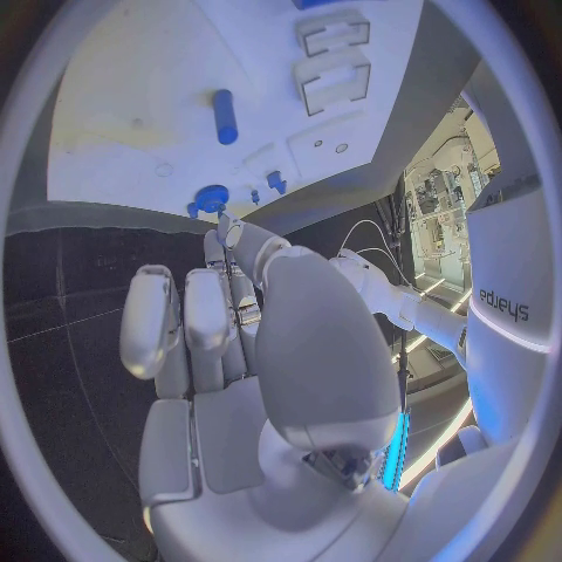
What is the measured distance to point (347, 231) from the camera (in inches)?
27.15

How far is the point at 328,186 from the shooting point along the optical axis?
1.202 feet

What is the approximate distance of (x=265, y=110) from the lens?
0.130m

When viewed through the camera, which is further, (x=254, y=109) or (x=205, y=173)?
(x=205, y=173)

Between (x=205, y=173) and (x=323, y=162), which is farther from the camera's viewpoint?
(x=323, y=162)

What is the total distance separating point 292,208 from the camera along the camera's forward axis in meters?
0.463

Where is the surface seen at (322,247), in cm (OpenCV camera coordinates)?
(22.2, -12.4, 72.1)

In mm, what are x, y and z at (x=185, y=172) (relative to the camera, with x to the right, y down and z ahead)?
(-123, -118, 178)

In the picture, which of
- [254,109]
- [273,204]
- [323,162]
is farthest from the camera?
[273,204]

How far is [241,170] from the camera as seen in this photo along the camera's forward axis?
0.219m

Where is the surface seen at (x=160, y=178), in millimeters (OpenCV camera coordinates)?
(-154, -111, 165)

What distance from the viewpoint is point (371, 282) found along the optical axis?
35.2cm

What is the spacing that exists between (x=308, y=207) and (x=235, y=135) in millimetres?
427

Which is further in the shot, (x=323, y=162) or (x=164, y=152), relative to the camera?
(x=323, y=162)

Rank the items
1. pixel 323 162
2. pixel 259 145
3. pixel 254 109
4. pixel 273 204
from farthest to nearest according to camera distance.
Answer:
1. pixel 273 204
2. pixel 323 162
3. pixel 259 145
4. pixel 254 109

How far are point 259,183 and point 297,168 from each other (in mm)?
73

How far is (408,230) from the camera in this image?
3.527 ft

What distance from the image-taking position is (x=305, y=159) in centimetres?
22.9

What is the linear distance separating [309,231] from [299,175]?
1.548ft

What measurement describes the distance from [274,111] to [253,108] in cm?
2.4

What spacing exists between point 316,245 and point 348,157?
0.489 metres

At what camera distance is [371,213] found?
0.650 m

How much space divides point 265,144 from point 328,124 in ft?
0.282
